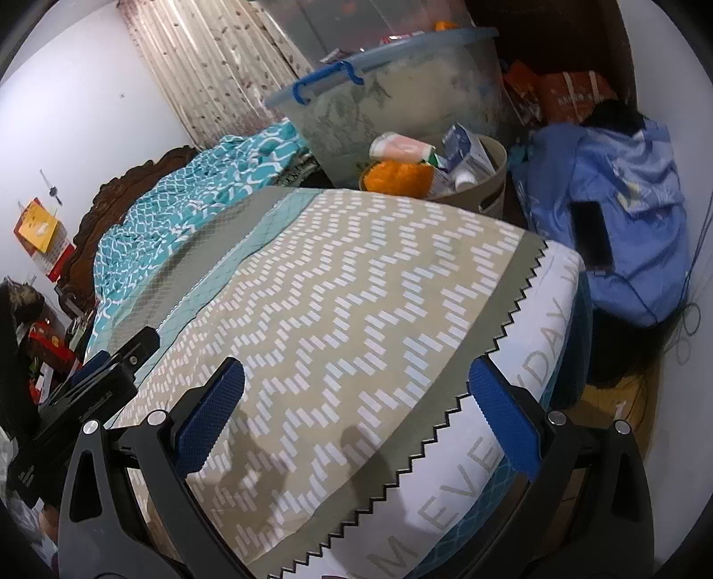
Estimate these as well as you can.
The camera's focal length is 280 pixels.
What is the distance between the camera and the spot at (415, 454)? Answer: Its depth is about 0.118 meters.
I'm trying to tell which is farther from the camera, the spot at (205, 99) or the spot at (428, 209). Answer: That's the spot at (205, 99).
Which is farther from the spot the photo was taken from, the spot at (551, 382) or the spot at (185, 199)? Answer: The spot at (185, 199), by depth.
Does the spot at (364, 495) sit beyond the 0.089 meters mark from the camera? Answer yes or no. Answer: yes
How far does the camera sit from the spot at (161, 244)? Answer: Its depth is about 0.846 meters.
Estimate, in the real 3D scene, the distance from the spot at (415, 454) to the spot at (364, 495). Answer: It's about 0.035 meters.
